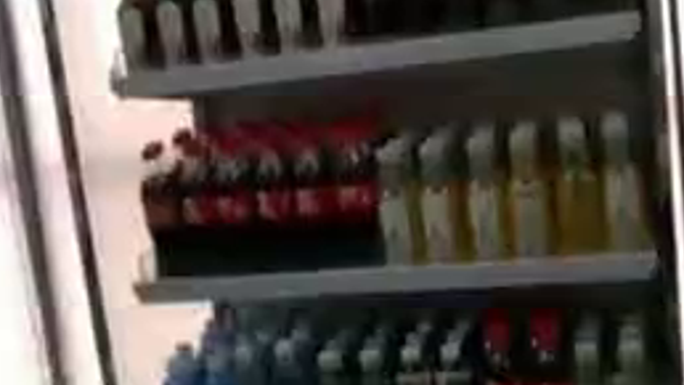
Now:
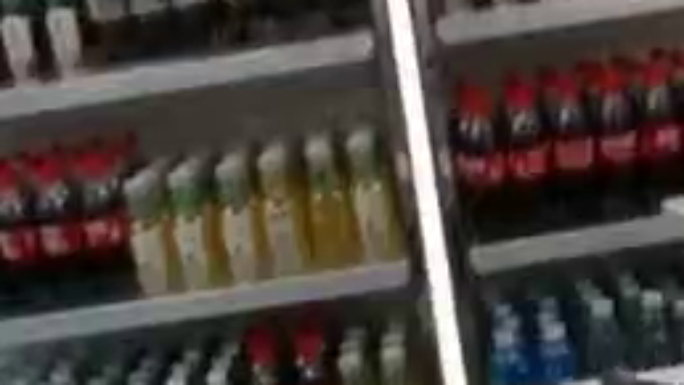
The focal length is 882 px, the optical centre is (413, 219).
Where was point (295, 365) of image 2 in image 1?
[529, 347]
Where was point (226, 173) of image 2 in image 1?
[476, 149]
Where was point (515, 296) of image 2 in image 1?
out of view
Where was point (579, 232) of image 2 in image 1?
out of view
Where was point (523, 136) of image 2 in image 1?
out of view
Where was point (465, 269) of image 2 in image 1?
out of view
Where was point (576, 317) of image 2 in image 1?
out of view
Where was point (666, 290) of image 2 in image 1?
out of view
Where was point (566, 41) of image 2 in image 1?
out of view
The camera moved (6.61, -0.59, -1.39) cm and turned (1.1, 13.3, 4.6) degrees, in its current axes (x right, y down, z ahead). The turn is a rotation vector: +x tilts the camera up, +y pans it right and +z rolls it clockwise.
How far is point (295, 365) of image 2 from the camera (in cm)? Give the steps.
In image 1: (529, 347)
Lens distortion: small
Corrected for the turn = (529, 347) rotated by (-1.1, -13.3, -4.6) degrees = (334, 362)
Parallax in x = 334 - 295 = 39 px
Pixels from centre = 334 - 413 = -79 px
Depth = (focal length · move right - pixels from centre · move ahead) / parallax = (882 · 6.61 - (-79) · (-1.39)) / 39 = (5830.02 - 109.81) / 39 = 5720.21 / 39 = 146.7 cm
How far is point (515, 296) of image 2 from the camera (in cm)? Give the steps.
In image 1: out of view, so can't triangulate
Depth by eye ≈ 159.7 cm
